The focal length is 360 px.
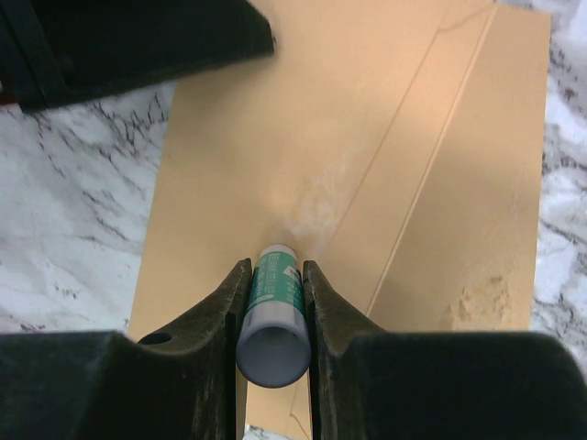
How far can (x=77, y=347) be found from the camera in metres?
0.04

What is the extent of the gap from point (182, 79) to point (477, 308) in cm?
16.5

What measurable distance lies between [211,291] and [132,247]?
43 millimetres

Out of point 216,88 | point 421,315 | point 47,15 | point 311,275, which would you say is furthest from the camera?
point 421,315

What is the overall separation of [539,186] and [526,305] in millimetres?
55

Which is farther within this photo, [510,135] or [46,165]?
[46,165]

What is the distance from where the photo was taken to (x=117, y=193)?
165 mm

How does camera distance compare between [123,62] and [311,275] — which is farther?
[311,275]

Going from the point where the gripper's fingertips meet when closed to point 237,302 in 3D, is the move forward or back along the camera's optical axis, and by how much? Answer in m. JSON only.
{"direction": "back", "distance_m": 0.047}

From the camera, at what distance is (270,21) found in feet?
0.45

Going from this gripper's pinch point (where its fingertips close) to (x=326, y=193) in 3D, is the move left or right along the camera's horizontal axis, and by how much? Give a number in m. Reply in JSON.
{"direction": "right", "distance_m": 0.019}

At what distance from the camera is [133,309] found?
18.2cm

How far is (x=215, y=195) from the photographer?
16.1 centimetres

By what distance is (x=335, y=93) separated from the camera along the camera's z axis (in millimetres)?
144

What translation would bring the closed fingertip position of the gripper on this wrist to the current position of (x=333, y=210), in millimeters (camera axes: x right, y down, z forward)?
(22, -25, 9)

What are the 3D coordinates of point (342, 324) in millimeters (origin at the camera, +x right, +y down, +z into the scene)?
(11, 24, 83)

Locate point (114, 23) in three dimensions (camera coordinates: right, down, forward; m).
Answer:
(-0.050, -0.054, 0.097)

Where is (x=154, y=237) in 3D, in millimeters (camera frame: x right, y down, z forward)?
(-67, 7, 170)

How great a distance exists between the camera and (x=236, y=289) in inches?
4.37

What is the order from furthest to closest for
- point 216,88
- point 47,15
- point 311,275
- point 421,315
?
point 421,315 → point 216,88 → point 311,275 → point 47,15

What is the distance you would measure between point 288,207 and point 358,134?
0.141 ft

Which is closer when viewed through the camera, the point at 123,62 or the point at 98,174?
the point at 123,62

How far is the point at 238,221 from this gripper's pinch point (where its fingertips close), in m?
0.03

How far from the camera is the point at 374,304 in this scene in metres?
0.17

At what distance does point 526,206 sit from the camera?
0.491 ft

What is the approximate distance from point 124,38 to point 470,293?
0.543 feet
